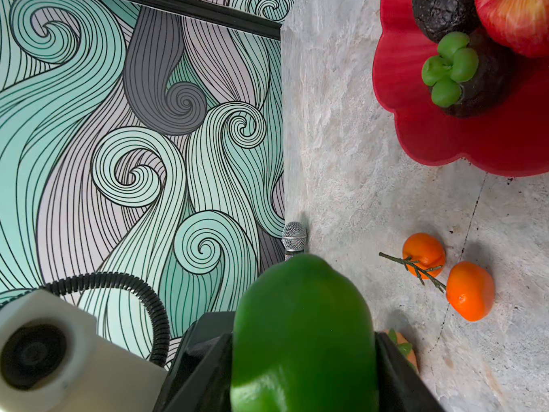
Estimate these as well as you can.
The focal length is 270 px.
Prompt: To move the orange-red fruit at [470, 282] toward the middle of the image, do I slide it right or left?
Response: left

Prompt: With the gripper at the image centre, which of its sides is more likely to bump the orange-red fruit at [470, 282], right or left?
Response: right

